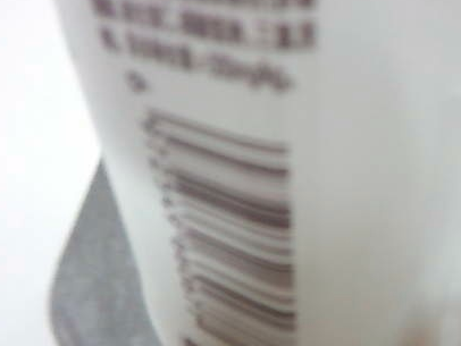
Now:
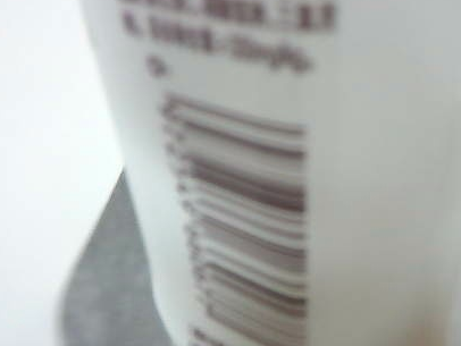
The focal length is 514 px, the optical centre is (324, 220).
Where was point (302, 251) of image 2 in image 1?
moved
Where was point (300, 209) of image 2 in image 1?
moved
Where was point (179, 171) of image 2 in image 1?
moved
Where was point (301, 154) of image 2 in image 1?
moved
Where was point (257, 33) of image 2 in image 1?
moved
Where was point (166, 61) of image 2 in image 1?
moved
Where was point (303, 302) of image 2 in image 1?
moved
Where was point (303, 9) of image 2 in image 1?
moved
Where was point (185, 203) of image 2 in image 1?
moved
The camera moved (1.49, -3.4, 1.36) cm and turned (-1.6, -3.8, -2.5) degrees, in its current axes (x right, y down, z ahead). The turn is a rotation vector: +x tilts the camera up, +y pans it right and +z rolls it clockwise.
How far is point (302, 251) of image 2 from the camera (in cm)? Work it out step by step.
Match in image 1: it moved, so can't triangulate
Depth: about 8.1 cm
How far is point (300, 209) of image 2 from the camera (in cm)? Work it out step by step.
Match in image 1: it moved, so can't triangulate
Depth: about 8.1 cm
